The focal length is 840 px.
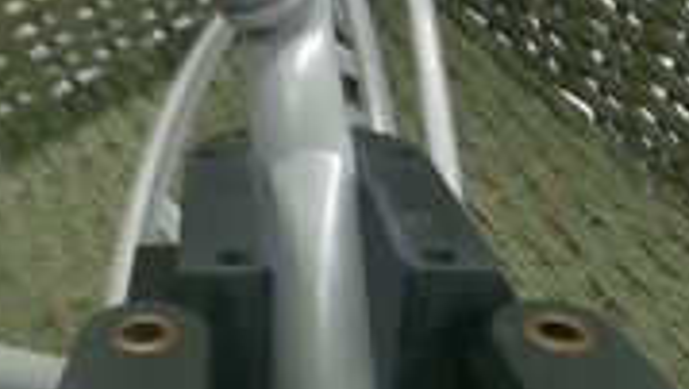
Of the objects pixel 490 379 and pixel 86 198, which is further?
pixel 86 198

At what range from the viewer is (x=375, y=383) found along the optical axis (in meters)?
0.087

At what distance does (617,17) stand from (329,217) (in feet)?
0.652

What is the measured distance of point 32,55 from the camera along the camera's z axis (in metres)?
0.298

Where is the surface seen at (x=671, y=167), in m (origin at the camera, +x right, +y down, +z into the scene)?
(0.103, -0.009, 0.283)

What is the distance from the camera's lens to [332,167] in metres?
0.099

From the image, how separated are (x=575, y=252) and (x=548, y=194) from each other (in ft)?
0.074

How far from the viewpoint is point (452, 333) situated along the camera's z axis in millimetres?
82

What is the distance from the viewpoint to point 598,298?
0.273m

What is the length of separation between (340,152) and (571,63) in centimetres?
21.1

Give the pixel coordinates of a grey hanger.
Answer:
[302, 67]

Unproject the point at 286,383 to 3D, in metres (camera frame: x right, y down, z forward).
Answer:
(-0.006, 0.019, 0.085)

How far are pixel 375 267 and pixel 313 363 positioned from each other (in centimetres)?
1.2

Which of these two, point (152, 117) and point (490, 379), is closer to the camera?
point (490, 379)

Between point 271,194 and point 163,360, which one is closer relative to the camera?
point 163,360

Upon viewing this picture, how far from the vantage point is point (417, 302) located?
80mm

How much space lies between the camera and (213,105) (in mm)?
319

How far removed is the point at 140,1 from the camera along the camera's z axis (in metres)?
0.313
